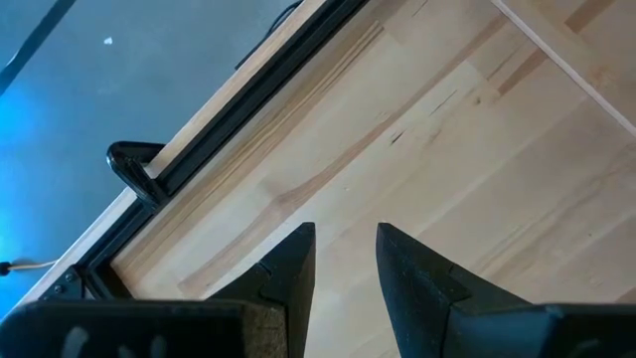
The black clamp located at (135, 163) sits 12 in from the camera.
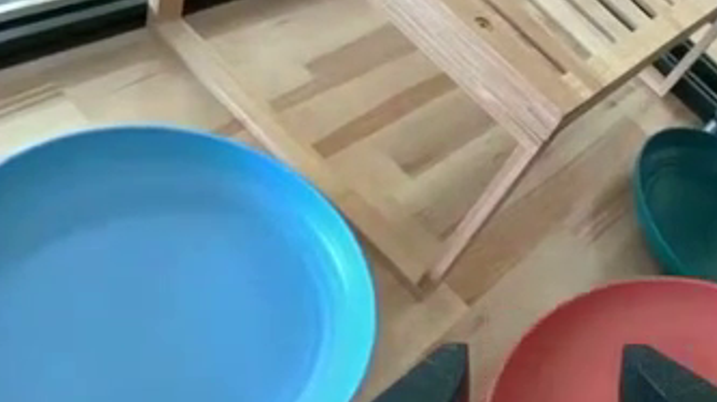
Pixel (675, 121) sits 25 in from the camera.
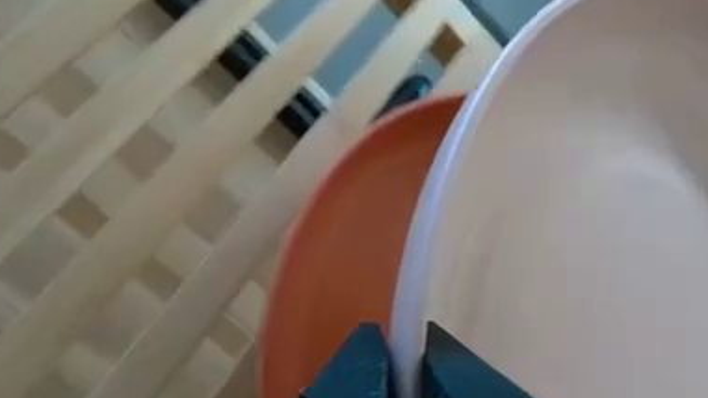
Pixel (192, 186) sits 7 in from the camera.
